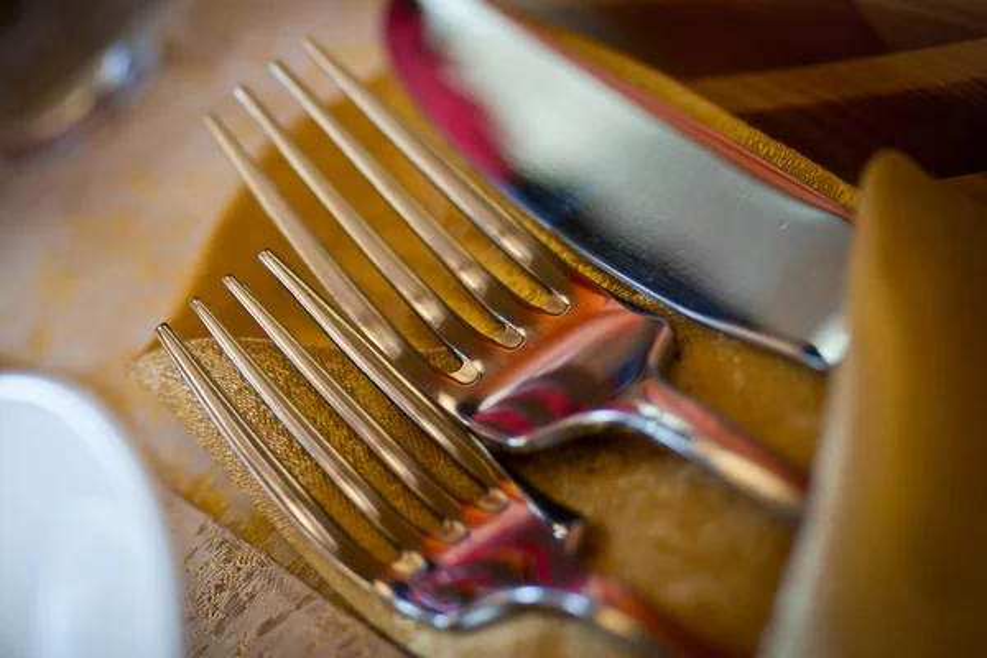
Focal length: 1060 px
(1) Taking 320 mm as the threshold, is the fork tine located at (372, 240) beyond it from the camera? Answer yes or no.
Solution: no
(2) how far apart the fork located at (532, 346) and the spot at pixel (744, 295)
In millimetres, please.
Solution: 29
(3) Range to the fork located at (532, 346)? In millimetres, please.
Solution: 145
(4) Would you say the spot at pixel (920, 428) or the spot at pixel (826, 222) is farther from the camera?
Solution: spot at pixel (826, 222)
(5) Let me know the depth of the spot at pixel (982, 484). In millimetres, please.
Solution: 109
(6) how far away is the spot at pixel (744, 295) from the camera in this shot
In millimetres, please.
Solution: 138
(7) Estimate the distance that separates the fork tine located at (372, 240) and the spot at pixel (826, 222). In millimetres, please.
Solution: 65
